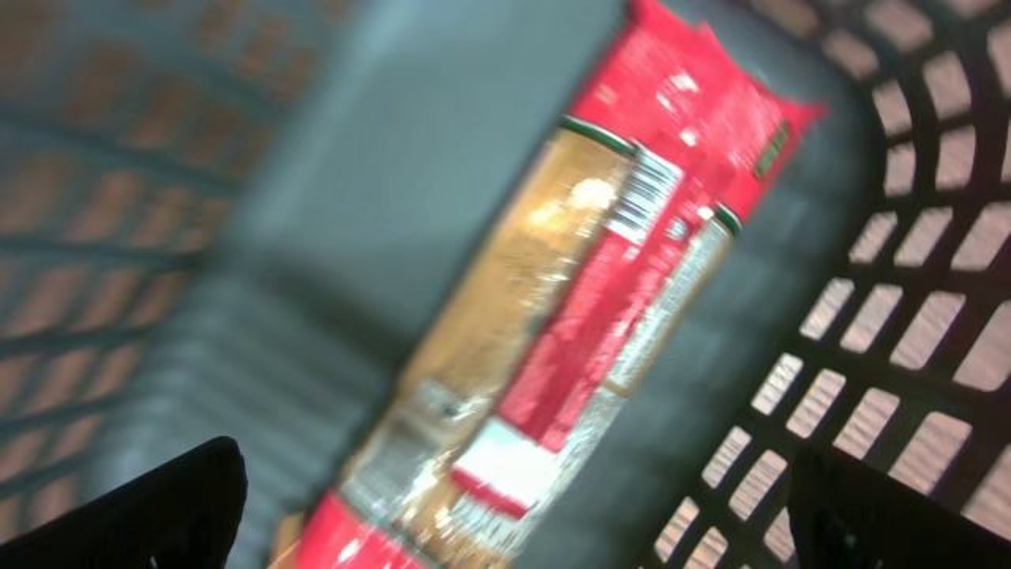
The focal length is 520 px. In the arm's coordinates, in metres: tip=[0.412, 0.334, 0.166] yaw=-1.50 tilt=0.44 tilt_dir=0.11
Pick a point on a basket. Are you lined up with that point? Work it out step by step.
Basket: pixel (359, 116)
Spot straight below the gripper: (508, 368)
Offset right in the image ~ -0.070 m
Offset up in the image ~ 0.108 m
Image right, in the arm's axes = (cos(yaw), sin(yaw)) = (cos(-1.50), sin(-1.50)) = (0.071, -0.997)
Image up, in the arm's axes = (-sin(yaw), cos(yaw)) = (0.997, 0.071)
Move = offset right * image right + offset up * image up = -0.070 * (0.071, -0.997) + 0.108 * (0.997, 0.071) = (0.103, 0.077) m
Goal = tip + move = (0.412, 0.334) + (0.103, 0.077) = (0.515, 0.411) m
Length of the move = sqrt(0.103**2 + 0.077**2) = 0.129 m
Lined up (within 0.02 m)? 0.129 >= 0.02, so no
